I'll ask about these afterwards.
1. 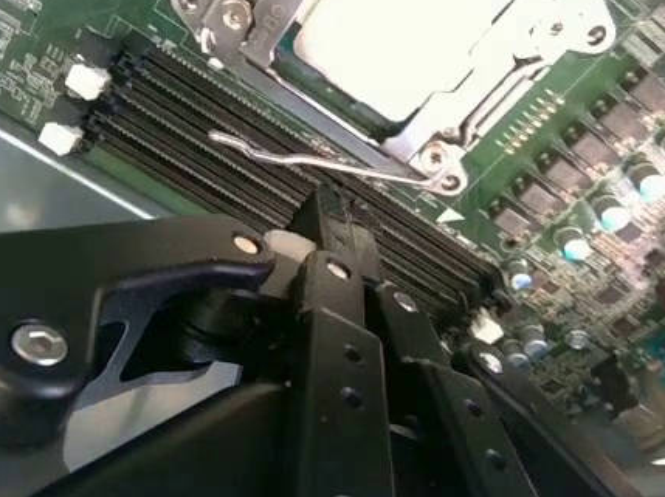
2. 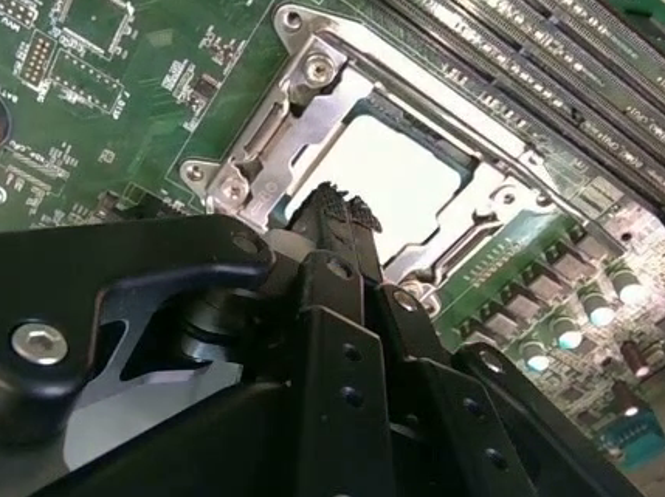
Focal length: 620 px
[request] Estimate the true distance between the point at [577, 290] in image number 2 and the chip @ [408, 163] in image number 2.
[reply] Close to 82 mm.
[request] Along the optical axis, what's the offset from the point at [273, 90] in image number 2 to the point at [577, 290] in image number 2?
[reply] Close to 45 mm.
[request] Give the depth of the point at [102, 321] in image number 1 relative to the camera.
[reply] It's 83 mm away.
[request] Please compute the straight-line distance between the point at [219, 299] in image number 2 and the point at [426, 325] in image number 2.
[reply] It's about 42 mm.
